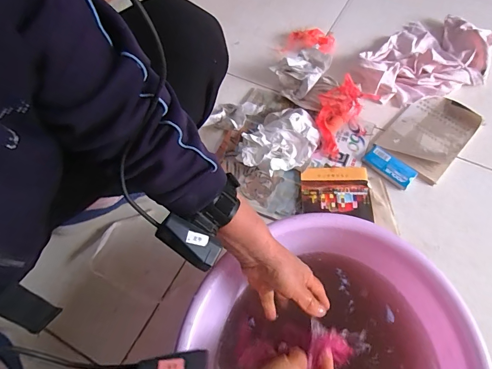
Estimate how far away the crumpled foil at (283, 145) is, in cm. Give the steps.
Edges: (238, 144), (319, 144)
Actual size ≈ 16.1 cm
Apparent size = 319 − 238 = 81 px
Focal length ≈ 350 px
Distance = focal length × actual size / apparent size = 350 × 16.1 / 81 = 69.6 cm
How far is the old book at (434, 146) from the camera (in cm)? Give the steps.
Edges: (475, 112), (421, 180)
Actual size ≈ 18.1 cm
Apparent size = √((475 − 421)² + (180 − 112)²) = 87 px
Distance = focal length × actual size / apparent size = 350 × 18.1 / 87 = 72.8 cm
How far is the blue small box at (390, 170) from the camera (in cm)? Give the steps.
Edges: (367, 151), (411, 182)
Actual size ≈ 10.6 cm
Apparent size = √((411 − 367)² + (182 − 151)²) = 54 px
Distance = focal length × actual size / apparent size = 350 × 10.6 / 54 = 68.7 cm
